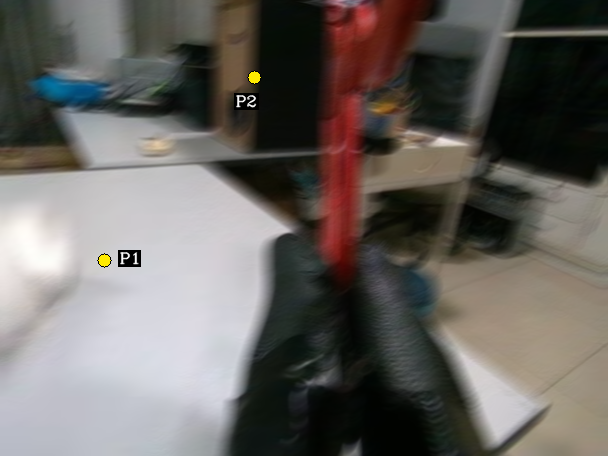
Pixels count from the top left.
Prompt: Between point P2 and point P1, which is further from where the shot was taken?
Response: point P2

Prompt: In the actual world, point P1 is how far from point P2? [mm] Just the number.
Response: 582

